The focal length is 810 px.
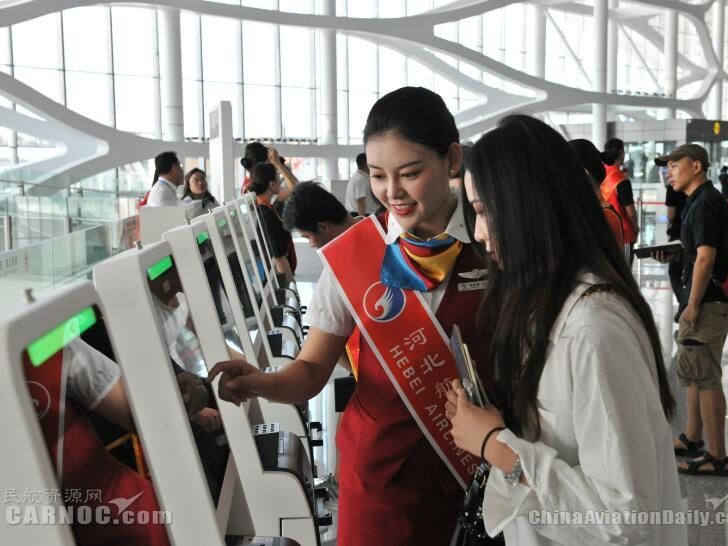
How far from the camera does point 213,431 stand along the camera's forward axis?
4.64ft

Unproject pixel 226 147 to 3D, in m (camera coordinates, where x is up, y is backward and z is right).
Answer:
(0.83, -5.35, -0.91)

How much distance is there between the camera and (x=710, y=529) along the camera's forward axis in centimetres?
352

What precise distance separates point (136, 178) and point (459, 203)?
21.4 metres

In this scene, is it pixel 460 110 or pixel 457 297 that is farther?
pixel 460 110

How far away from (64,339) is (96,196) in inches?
516

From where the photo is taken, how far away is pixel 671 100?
3144 centimetres

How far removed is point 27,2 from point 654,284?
14085 millimetres

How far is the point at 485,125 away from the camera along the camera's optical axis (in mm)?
27295

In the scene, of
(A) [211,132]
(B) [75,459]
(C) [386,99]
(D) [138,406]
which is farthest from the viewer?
(A) [211,132]

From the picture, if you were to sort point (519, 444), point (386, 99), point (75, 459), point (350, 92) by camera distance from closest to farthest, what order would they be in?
point (75, 459) → point (519, 444) → point (386, 99) → point (350, 92)

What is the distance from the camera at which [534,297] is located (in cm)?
134

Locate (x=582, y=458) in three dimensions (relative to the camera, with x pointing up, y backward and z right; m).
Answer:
(-0.29, -1.25, 0.34)

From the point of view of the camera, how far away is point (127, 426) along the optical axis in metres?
1.06

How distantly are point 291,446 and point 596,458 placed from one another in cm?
83

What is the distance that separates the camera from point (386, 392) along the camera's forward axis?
1.79 metres

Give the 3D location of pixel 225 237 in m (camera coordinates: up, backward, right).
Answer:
(0.12, -2.71, -0.46)

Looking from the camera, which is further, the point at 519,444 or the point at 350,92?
the point at 350,92

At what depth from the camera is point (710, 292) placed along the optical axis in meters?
4.05

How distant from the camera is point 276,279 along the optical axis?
5448 millimetres

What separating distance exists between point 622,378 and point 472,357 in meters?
0.55

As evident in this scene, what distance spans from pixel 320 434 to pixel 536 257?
3016 mm

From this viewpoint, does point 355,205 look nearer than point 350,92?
Yes
